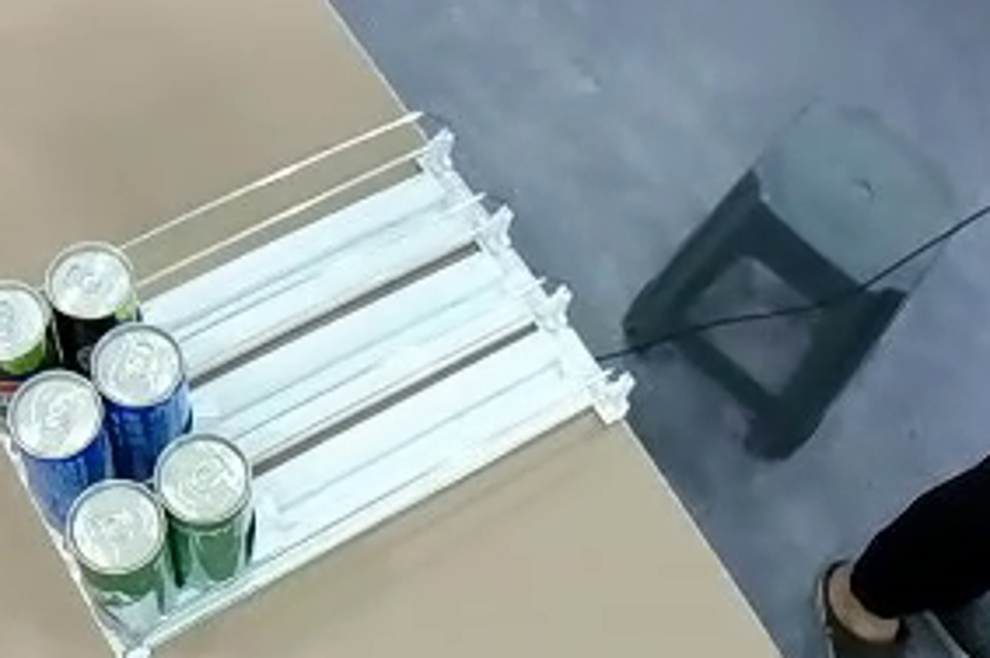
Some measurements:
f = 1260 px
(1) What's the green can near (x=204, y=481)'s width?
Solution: approximately 2 inches
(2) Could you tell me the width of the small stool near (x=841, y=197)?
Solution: approximately 11 inches
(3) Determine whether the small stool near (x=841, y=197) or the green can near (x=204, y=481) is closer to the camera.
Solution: the green can
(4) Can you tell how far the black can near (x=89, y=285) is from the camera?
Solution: approximately 28 inches
